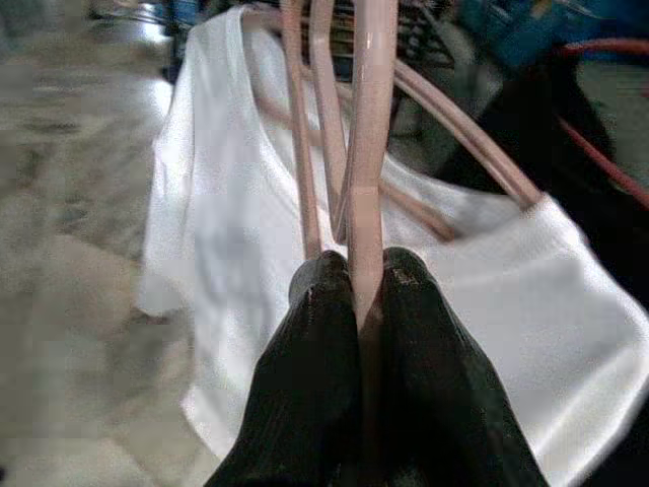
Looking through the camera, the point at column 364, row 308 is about 0.08 metres away.
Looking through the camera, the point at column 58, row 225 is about 1.10 metres away.
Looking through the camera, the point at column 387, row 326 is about 0.07 metres away.
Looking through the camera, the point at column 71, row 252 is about 1.05 metres away.
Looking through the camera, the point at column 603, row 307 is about 0.15 metres away.
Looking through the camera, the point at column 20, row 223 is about 1.09 metres away.
